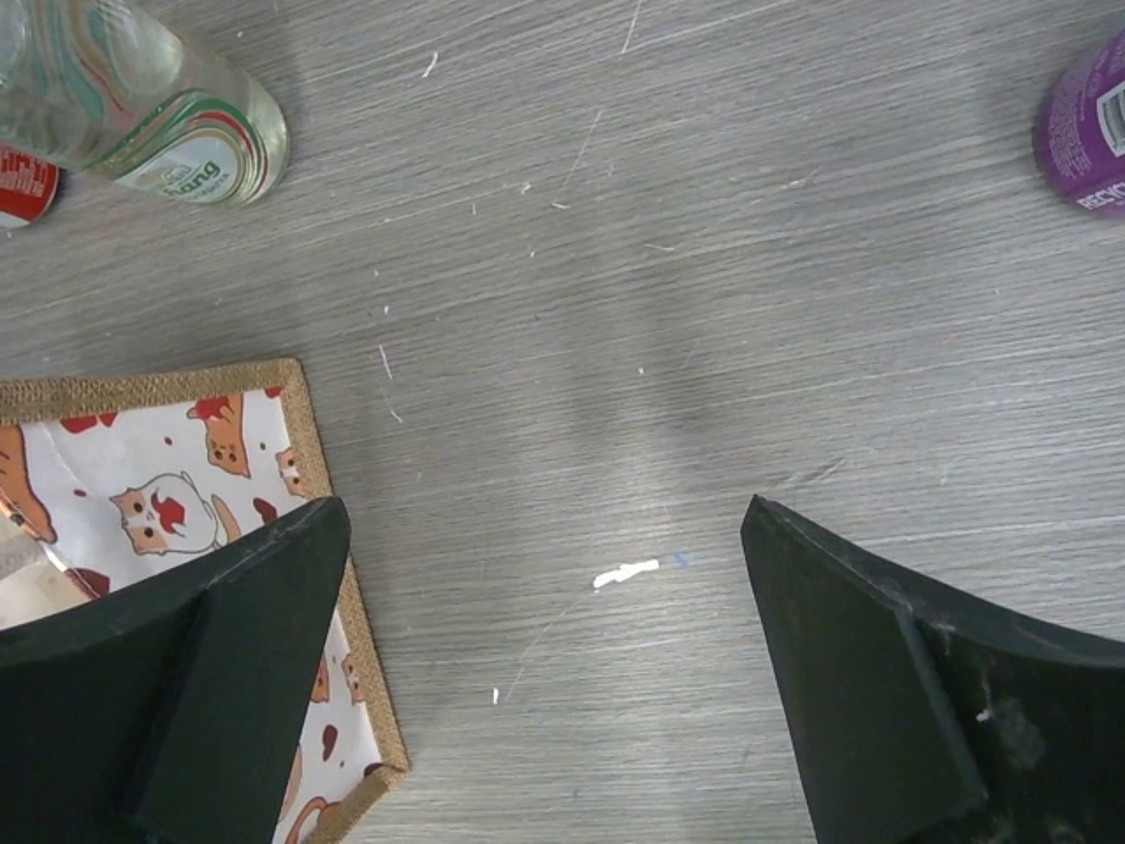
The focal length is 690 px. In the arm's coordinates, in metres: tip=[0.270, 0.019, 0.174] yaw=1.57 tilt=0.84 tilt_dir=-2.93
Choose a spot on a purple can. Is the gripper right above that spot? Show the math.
Purple can: at (1092, 123)
Where the gripper would land: (635, 448)
Offset right in the picture ~ 0.151 m
Offset up in the picture ~ 0.109 m
Picture right, in the arm's axes = (cos(yaw), sin(yaw)) = (cos(1.57), sin(1.57)) = (0.001, 1.000)
Picture up, in the arm's axes = (-sin(yaw), cos(yaw)) = (-1.000, 0.001)
Move = offset right * picture right + offset up * picture up = 0.151 * (0.001, 1.000) + 0.109 * (-1.000, 0.001) = (-0.109, 0.151) m
New position = tip + move = (0.270, 0.019) + (-0.109, 0.151) = (0.161, 0.170) m
Length of the move = sqrt((-0.109)**2 + 0.151**2) = 0.186 m
Lined up (within 0.02 m)? 0.186 >= 0.02, so no
